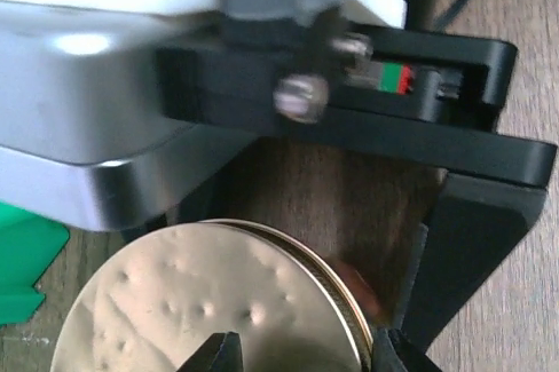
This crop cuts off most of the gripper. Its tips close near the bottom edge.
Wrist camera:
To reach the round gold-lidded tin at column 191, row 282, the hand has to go left.
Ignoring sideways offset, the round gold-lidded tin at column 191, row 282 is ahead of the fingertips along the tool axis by 17 mm.
